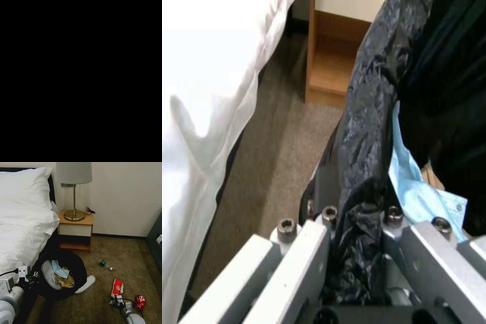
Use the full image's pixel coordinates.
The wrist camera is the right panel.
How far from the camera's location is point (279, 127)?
29.85 inches

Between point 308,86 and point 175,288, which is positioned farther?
point 308,86

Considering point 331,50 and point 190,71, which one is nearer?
point 190,71

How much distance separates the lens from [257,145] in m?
0.71

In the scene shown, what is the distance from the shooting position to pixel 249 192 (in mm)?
629

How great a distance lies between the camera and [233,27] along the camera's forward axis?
0.684 feet

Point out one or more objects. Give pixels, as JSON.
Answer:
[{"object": "crinkled glossy black bag", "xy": [364, 135]}]

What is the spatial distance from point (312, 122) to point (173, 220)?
2.180 feet

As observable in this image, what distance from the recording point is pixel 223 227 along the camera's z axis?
1.873 ft

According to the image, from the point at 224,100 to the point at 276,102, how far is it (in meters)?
0.64

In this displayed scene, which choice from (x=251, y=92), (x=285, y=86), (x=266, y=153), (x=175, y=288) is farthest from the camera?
(x=285, y=86)

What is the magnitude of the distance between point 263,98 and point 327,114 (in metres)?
0.24

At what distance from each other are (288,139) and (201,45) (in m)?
0.57

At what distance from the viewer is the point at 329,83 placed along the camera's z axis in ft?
2.68

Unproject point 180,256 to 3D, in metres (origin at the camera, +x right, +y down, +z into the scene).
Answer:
(-0.109, 0.054, 0.167)

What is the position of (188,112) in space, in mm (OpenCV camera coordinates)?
(-94, -26, 153)

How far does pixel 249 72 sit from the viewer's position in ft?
0.78

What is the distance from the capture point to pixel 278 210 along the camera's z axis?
615mm
